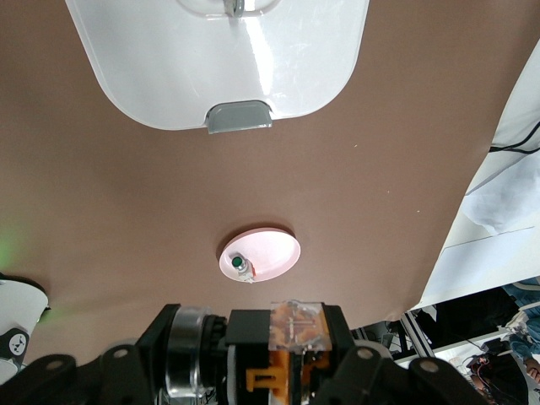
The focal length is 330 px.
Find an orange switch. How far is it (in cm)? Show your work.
Location: (277, 377)
Opposite edges: (246, 376), (288, 378)
Size in the image = √((288 − 246)² + (378 − 376)²) = 42 px
Actual size ≈ 1.5 cm
Distance = focal length × actual size ÷ size in the image = 330 × 1.5 ÷ 42 = 11.8 cm
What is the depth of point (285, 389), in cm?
11.6
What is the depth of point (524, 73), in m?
0.56
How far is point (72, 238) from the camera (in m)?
0.59
